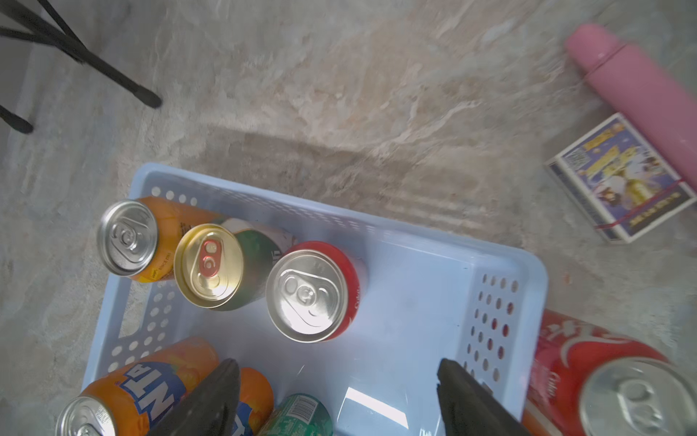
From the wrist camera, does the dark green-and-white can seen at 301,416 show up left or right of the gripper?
Left.
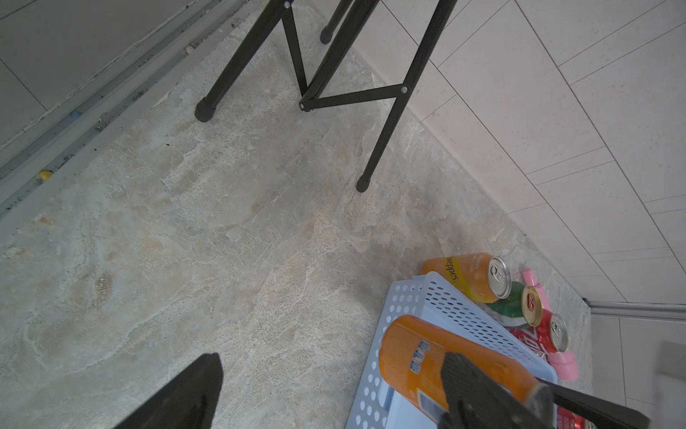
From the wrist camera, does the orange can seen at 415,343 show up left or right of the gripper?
Right.
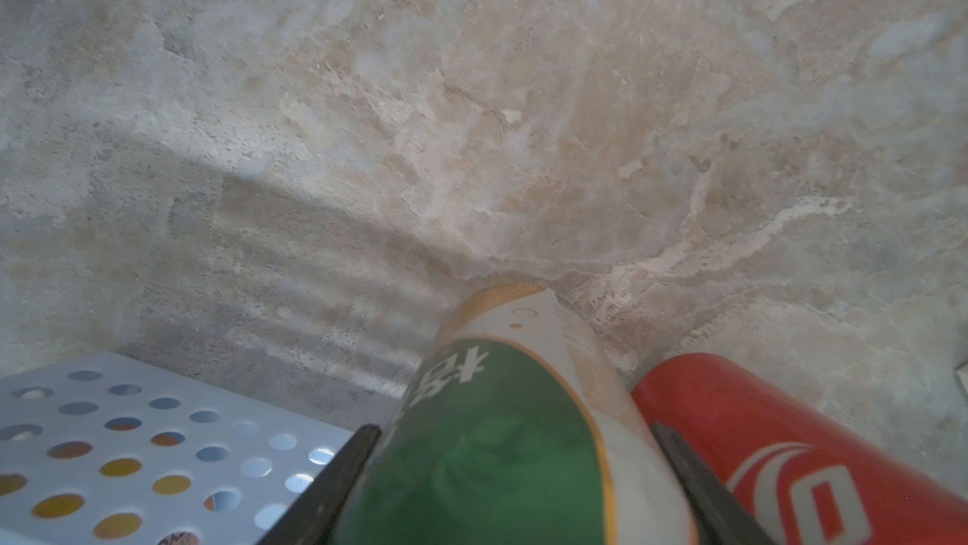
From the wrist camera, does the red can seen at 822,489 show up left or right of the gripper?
Right.
